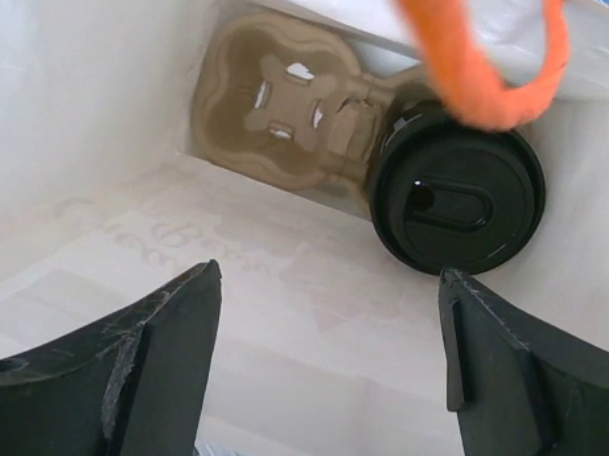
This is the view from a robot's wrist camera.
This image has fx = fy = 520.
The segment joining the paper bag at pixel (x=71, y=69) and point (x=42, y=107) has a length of 1.9 cm.
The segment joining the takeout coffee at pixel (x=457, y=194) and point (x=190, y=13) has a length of 17.3 cm.
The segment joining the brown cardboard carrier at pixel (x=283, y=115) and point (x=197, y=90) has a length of 5.8 cm.
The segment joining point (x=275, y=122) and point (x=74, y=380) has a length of 28.5 cm.
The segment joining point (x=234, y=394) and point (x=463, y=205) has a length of 14.8 cm.
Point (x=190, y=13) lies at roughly 28.2 cm from the camera.
